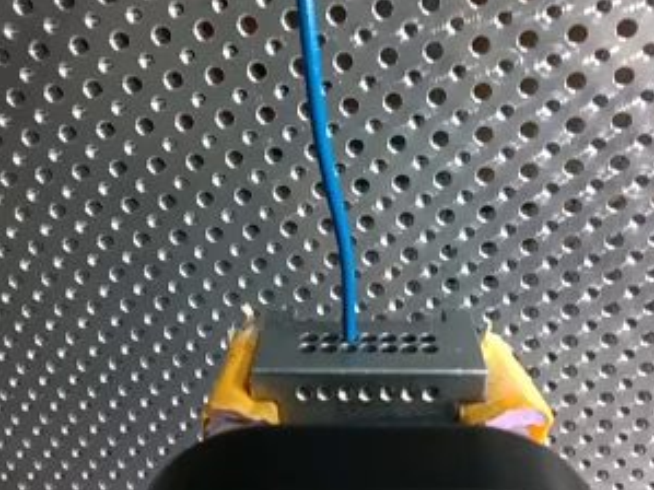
Operator: Let me know the depth of pixel <633, 423>. (Unit: m)
Robot: 0.367
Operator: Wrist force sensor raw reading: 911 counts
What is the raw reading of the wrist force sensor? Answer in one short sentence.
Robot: The wrist force sensor reads 911 counts.
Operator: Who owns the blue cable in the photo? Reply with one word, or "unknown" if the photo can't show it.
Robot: Unknown
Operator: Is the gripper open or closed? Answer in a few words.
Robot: Closed on a metal block
Operator: Compared with pixel <138, 287>, is the spot at <370, 359> farther from the camera?
Robot: Nope.
Operator: What is the distance between the camera and pixel <307, 130> in m?
Robot: 0.314
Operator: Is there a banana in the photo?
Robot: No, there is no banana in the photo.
Operator: Please compute the straight-line distance between the spot at <370, 359> and pixel <213, 33>. (Unit: m)
Robot: 0.222
